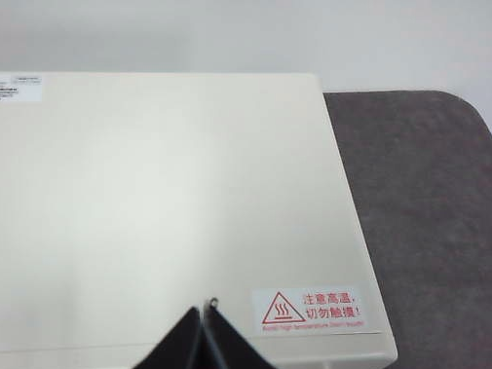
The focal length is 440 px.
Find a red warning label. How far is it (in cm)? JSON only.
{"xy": [281, 312], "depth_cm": 21.9}
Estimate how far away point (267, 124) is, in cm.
28.9
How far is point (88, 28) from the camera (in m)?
0.50
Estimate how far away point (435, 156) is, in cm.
56.4
